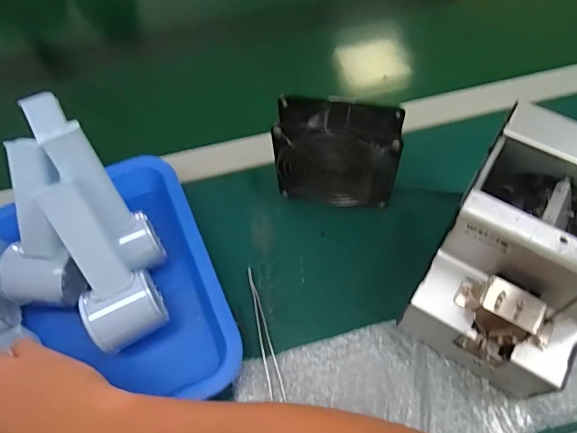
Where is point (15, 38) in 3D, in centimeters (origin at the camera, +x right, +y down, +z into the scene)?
(-48.9, -32.1, 83.2)

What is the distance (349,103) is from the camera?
39.1 centimetres

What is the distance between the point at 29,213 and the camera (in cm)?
39.3

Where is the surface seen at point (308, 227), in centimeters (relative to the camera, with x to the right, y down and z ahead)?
(2.2, 1.2, 47.3)

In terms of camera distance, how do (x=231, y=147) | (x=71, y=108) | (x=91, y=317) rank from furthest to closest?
(x=71, y=108), (x=231, y=147), (x=91, y=317)

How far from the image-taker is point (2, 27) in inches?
31.85

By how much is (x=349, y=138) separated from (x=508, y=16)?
0.64m

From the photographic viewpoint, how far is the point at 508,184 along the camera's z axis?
0.38 meters

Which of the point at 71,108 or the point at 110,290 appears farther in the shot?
the point at 71,108

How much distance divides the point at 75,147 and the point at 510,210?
34.3 cm

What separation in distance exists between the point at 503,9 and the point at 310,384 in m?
0.80

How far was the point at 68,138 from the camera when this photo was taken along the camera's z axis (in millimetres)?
370

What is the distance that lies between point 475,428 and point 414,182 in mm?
250

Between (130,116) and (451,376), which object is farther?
(130,116)

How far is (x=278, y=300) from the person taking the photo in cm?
43.4

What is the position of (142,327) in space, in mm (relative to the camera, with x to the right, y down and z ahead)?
(-128, 98, 397)

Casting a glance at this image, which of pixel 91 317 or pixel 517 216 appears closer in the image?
pixel 517 216

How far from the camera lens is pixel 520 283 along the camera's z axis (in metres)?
0.34

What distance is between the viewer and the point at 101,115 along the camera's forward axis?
0.98 meters

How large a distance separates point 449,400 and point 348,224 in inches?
7.68

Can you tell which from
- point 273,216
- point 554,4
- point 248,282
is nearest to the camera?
point 248,282

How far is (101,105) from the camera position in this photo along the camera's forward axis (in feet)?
3.20

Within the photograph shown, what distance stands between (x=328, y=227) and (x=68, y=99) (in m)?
0.72
